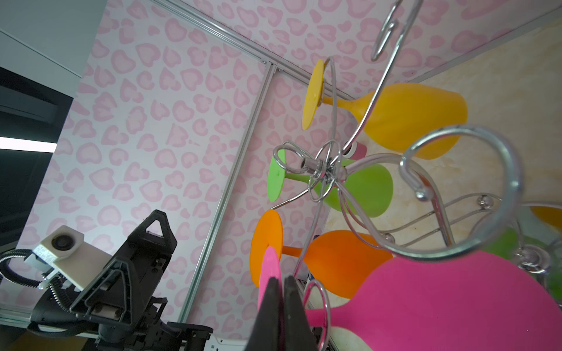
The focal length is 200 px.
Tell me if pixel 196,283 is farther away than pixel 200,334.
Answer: Yes
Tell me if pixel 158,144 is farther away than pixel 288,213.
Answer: No
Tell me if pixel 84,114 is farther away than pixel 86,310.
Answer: Yes
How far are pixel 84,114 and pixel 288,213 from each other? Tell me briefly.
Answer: Around 77.2 cm.
